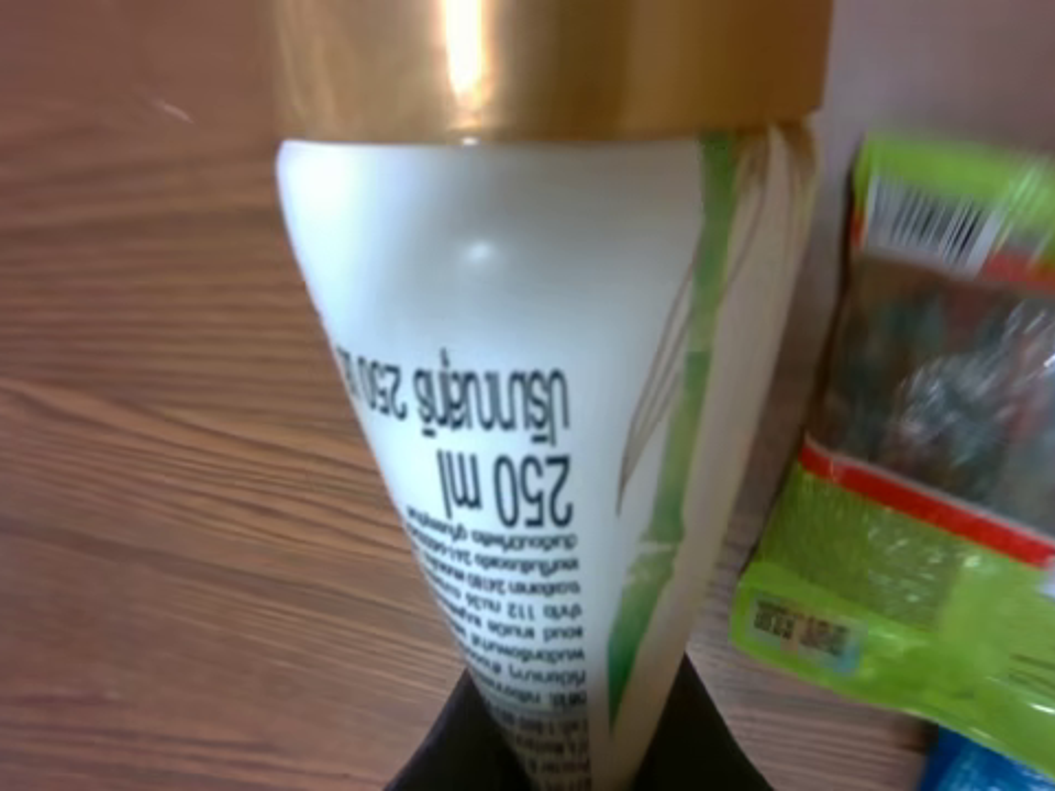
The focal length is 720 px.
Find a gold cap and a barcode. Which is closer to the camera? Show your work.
Gold cap: pixel (403, 69), depth: about 5.3 cm
Barcode: pixel (935, 229), depth: about 22.2 cm
Depths: 5.3 < 22.2
Closer to the camera: gold cap
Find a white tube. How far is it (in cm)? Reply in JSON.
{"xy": [550, 282], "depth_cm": 5.3}
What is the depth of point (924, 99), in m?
0.220
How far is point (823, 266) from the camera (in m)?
0.238
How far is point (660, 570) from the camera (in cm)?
6.2
